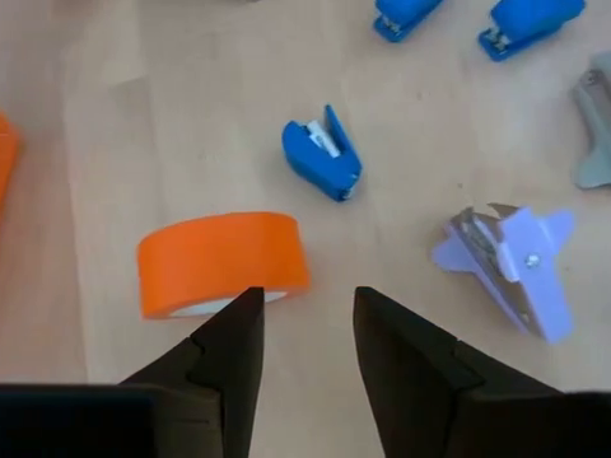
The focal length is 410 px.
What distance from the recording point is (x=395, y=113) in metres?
0.20

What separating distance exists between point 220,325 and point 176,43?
7.19 inches

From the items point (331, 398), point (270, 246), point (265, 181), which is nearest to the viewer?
point (270, 246)

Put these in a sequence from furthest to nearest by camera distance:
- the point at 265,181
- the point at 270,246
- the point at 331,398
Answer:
the point at 265,181
the point at 331,398
the point at 270,246

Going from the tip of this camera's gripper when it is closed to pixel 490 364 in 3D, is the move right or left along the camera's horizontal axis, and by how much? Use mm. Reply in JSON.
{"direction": "right", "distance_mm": 29}

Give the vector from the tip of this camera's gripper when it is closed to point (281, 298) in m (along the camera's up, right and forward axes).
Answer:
(-0.010, -0.011, 0.068)

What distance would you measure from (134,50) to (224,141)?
7.5cm

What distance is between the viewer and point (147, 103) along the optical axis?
0.20 metres

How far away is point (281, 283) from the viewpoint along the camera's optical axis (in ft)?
0.44

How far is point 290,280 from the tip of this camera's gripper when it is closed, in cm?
2.7

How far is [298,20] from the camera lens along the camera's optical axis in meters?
0.21

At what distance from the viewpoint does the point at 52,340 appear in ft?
0.58

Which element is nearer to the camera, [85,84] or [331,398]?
[331,398]

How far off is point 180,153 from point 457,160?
0.421ft

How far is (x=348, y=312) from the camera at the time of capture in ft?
0.58

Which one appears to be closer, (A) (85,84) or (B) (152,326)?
(B) (152,326)

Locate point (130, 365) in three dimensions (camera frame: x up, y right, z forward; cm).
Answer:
(-6.0, -7.7, 17.4)

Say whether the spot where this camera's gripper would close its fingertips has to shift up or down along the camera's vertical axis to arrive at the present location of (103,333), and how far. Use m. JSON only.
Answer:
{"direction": "down", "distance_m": 0.027}

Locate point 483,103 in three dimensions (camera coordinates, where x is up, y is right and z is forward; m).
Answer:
(0.057, 0.080, 0.194)

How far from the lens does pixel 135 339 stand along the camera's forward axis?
0.578ft

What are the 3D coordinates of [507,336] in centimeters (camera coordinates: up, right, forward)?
(-4.3, 8.0, 17.1)

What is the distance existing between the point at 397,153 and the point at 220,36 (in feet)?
0.36

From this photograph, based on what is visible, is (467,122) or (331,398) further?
(467,122)

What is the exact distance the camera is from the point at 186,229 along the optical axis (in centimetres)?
12.4

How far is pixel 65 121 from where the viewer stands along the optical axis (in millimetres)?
203

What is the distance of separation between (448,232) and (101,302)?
0.513 feet
